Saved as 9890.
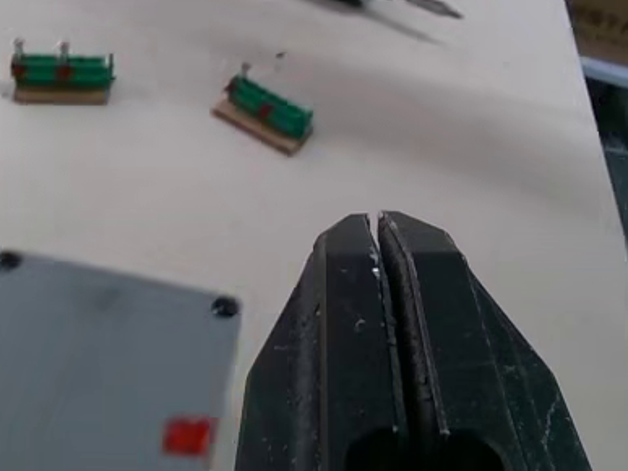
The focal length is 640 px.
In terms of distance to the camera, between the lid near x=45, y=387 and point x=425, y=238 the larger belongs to the lid near x=45, y=387.
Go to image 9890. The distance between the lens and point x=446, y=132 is 35.8 cm.
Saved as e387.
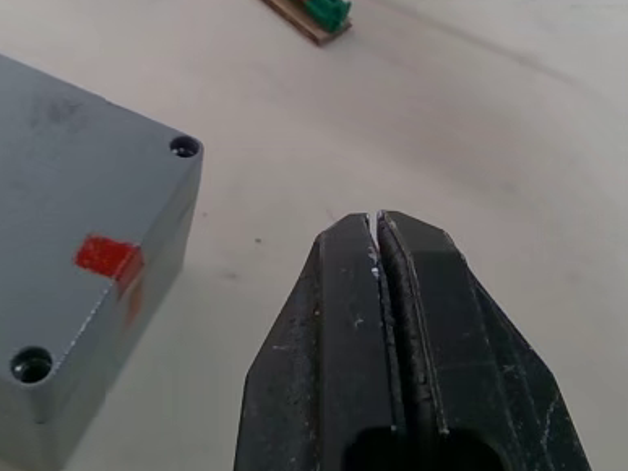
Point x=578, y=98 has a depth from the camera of 32.9 cm.
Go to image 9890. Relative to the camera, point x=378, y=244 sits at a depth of 8.7 cm.
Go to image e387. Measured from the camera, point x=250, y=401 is 6.6 cm away.
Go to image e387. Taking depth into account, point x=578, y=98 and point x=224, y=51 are 18.6 cm apart.
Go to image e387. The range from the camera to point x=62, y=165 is 15.3 cm.
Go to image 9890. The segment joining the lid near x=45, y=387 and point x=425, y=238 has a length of 11.2 cm.
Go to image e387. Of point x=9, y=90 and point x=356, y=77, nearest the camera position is point x=9, y=90.
